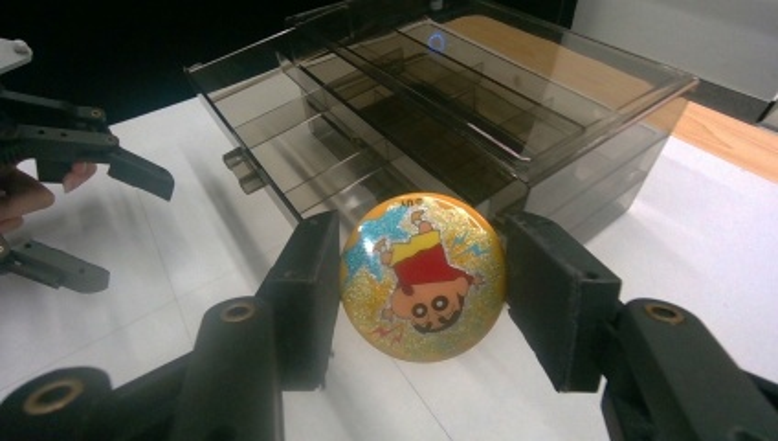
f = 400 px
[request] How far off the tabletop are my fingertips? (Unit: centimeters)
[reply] 12.7 centimetres
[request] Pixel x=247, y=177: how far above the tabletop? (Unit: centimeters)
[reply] 8.2 centimetres
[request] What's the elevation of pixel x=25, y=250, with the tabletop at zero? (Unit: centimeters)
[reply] 7.1 centimetres
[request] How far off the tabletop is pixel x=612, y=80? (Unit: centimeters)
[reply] 8.7 centimetres
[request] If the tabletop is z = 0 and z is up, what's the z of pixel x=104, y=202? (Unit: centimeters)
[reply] 0.0 centimetres
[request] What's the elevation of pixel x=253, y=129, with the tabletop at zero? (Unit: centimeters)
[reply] 7.8 centimetres
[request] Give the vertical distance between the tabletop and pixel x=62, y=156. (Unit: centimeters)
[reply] 7.3 centimetres
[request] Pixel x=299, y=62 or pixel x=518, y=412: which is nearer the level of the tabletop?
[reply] pixel x=518, y=412
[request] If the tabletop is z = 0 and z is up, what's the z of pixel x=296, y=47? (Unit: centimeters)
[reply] 8.3 centimetres
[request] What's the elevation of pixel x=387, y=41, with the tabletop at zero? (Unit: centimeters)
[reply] 6.6 centimetres
